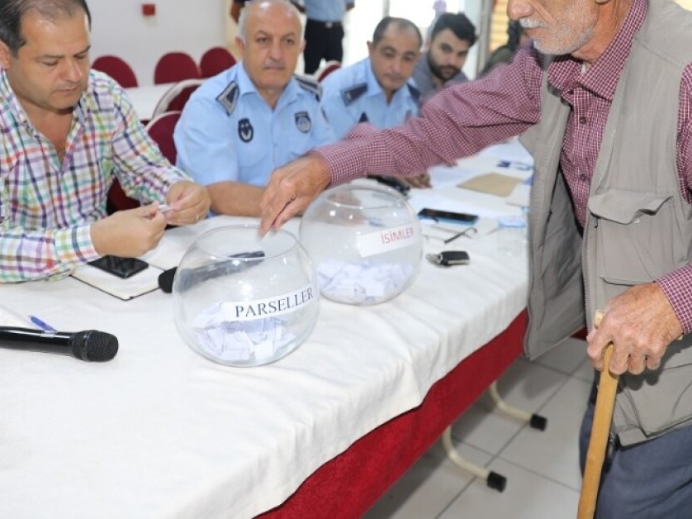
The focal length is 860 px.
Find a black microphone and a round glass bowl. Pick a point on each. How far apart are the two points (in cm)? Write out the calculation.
Black microphone: at (49, 341), depth ≈ 127.4 cm
Round glass bowl: at (245, 296), depth ≈ 122.6 cm
Difference in the image plane ≈ 30.6 cm
Depth difference = 127.4 - 122.6 = 4.8 cm
Distance = sqrt(difference in the image plane^2 + depth difference^2) = sqrt(30.6^2 + 4.8^2) = 31.0 cm
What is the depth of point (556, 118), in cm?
143.6
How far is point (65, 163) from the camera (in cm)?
182.0
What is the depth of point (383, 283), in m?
1.497
